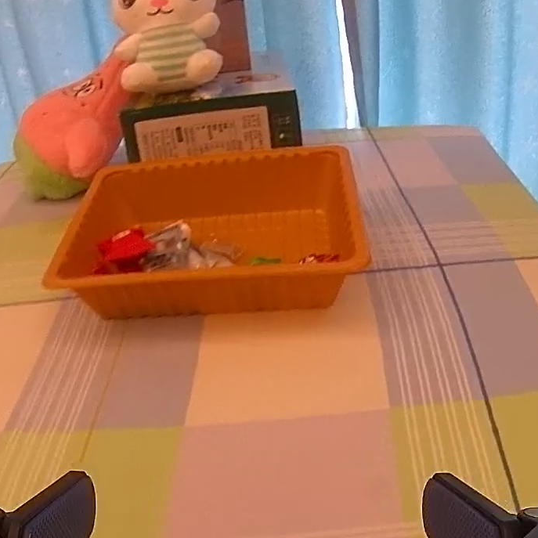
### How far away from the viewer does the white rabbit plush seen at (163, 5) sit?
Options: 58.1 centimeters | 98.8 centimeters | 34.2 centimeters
58.1 centimeters

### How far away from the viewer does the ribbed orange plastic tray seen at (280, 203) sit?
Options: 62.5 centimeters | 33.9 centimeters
62.5 centimeters

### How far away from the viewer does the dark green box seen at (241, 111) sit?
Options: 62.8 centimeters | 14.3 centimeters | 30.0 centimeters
62.8 centimeters

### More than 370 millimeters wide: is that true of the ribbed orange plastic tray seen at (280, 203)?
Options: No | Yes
No

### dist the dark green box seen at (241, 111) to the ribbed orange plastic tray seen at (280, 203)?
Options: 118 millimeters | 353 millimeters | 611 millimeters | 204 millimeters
118 millimeters

